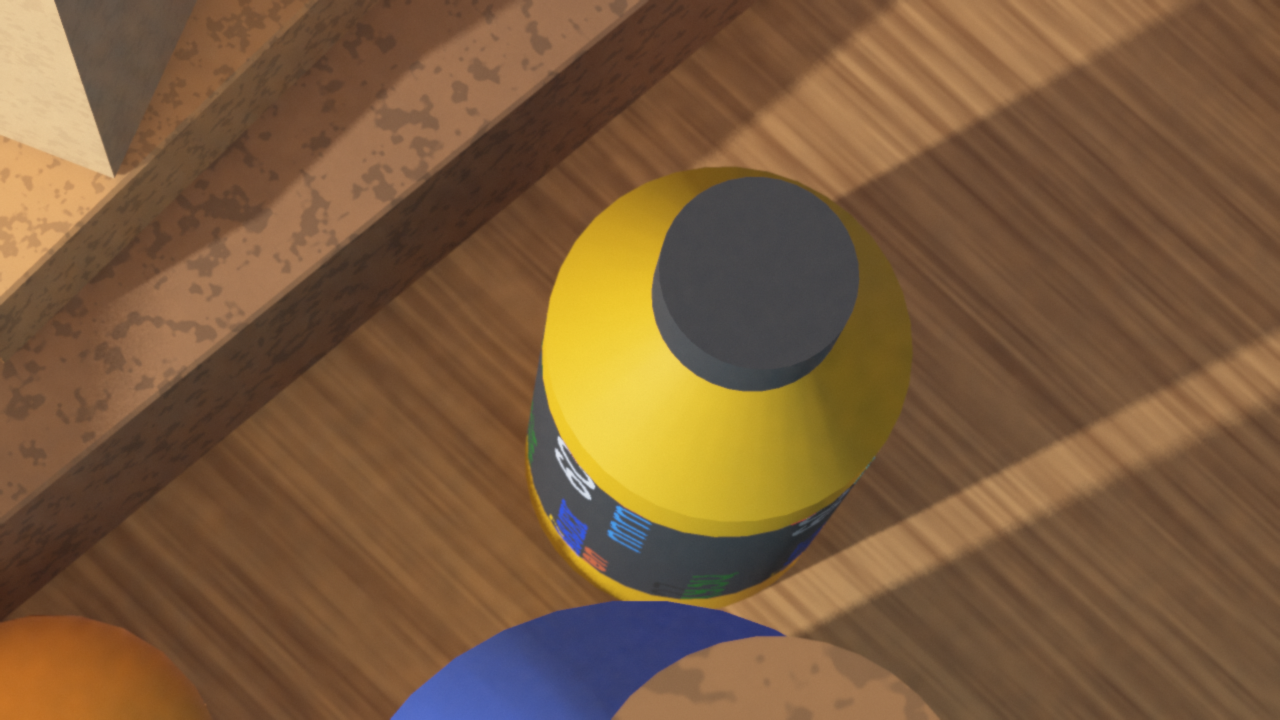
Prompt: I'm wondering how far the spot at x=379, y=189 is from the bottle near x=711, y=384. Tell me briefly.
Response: 0.087 m or so.

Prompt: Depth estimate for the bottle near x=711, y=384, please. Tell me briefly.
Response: That's 0.396 m.

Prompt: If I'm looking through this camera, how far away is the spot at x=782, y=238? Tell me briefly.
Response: Maybe 0.387 m.

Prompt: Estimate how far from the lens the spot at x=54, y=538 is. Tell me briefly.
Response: About 0.465 m from the camera.

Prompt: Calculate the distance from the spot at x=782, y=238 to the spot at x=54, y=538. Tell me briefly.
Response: Approximately 0.156 m.

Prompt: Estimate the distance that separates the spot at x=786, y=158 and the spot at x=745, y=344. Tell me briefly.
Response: It comes to 0.146 m.

